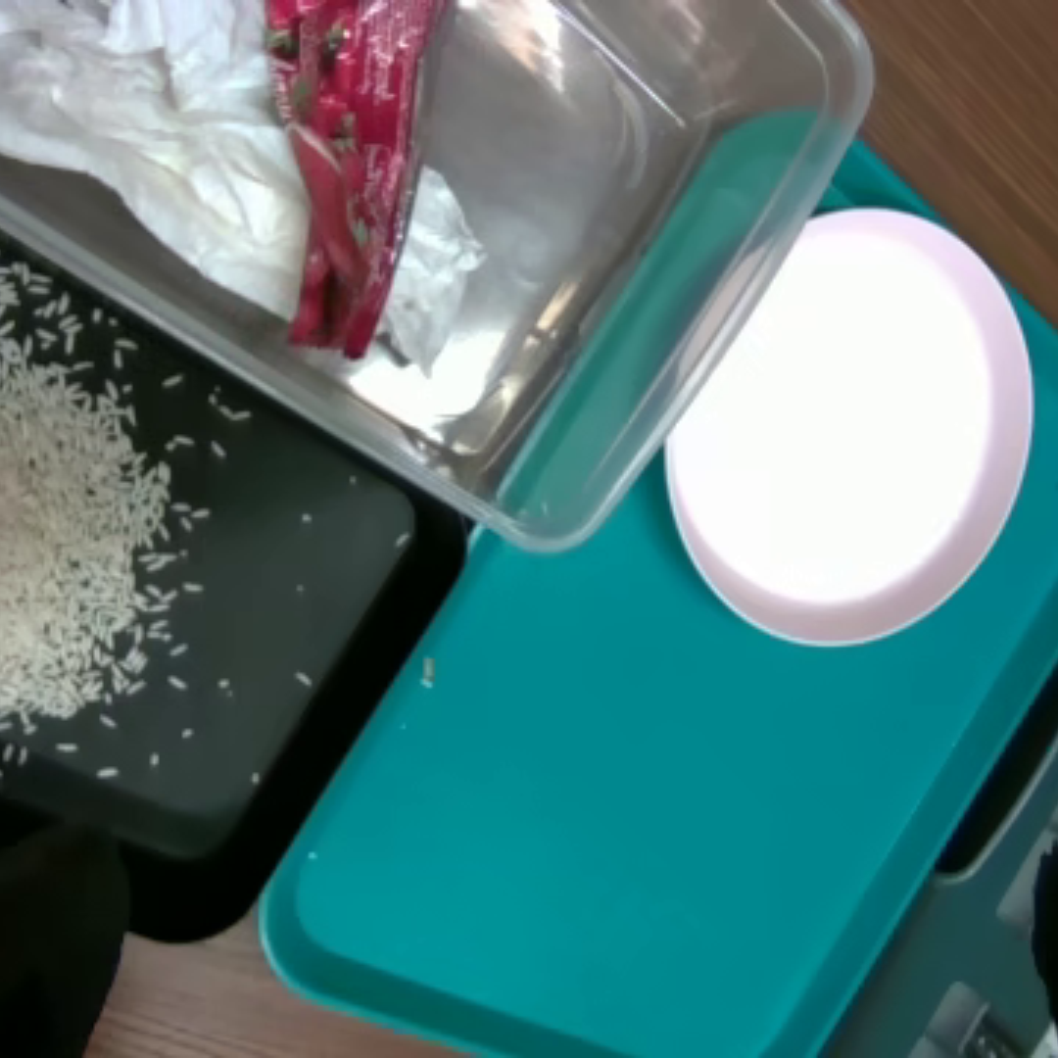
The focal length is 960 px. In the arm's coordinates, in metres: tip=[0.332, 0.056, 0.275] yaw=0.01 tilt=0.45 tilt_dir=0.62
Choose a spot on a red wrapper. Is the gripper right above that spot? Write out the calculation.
Red wrapper: pixel (351, 45)
Where the gripper would land: (304, 476)
Error right in the picture ≈ 0.014 m
Error up in the picture ≈ 0.137 m
Picture right, in the arm's axes = (cos(yaw), sin(yaw)) = (cos(0.01), sin(0.01)) = (1.000, 0.010)
Picture up, in the arm's axes = (-sin(yaw), cos(yaw)) = (-0.010, 1.000)
Move = error right × picture right + error up × picture up = 0.014 × (1.000, 0.010) + 0.137 × (-0.010, 1.000) = (0.013, 0.137) m
Goal = tip + move = (0.332, 0.056) + (0.013, 0.137) = (0.345, 0.193) m
Distance to move = √(0.013² + 0.137²) = 0.138 m
Lined up (within 0.02 m)? 0.138 ≥ 0.02, so no
